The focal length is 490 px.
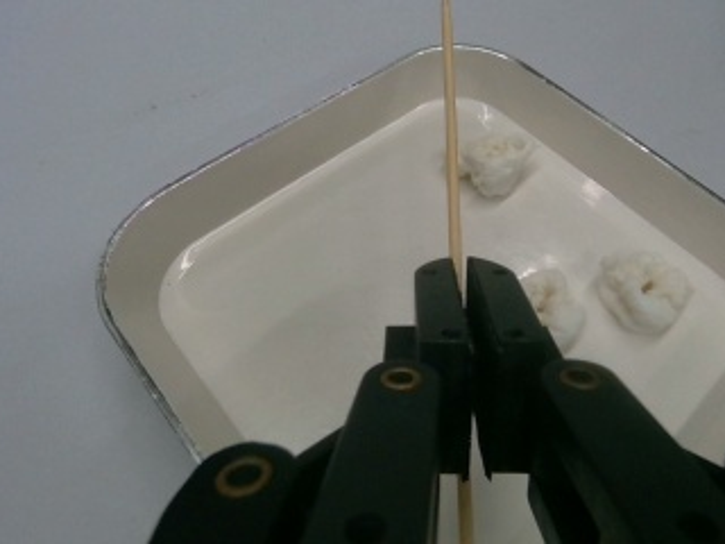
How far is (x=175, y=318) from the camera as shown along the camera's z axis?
0.141m

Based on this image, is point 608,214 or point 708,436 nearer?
point 708,436

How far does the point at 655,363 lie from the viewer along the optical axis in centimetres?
12.9

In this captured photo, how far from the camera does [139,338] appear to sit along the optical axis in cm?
12.5

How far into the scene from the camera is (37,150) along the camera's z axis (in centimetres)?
17.7

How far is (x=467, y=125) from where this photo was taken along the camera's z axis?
176mm

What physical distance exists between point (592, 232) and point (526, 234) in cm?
2.2

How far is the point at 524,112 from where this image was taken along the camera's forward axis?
171 millimetres

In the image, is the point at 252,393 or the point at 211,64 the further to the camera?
the point at 211,64

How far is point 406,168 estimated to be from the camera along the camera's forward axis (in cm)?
16.6

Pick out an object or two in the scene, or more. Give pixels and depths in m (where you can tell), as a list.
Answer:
- thin wooden skewer (449, 137)
- shallow white tray (157, 241): 0.143 m

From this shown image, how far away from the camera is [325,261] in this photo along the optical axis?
0.149 metres

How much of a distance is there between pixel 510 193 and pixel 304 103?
8.4 cm

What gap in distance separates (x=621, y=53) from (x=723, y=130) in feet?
0.175

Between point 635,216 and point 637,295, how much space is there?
0.125ft

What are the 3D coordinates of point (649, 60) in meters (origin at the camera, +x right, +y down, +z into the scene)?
(0.122, -0.090, 0.197)

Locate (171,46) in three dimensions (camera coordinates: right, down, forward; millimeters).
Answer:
(-76, -90, 204)

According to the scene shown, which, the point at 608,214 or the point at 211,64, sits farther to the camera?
the point at 211,64
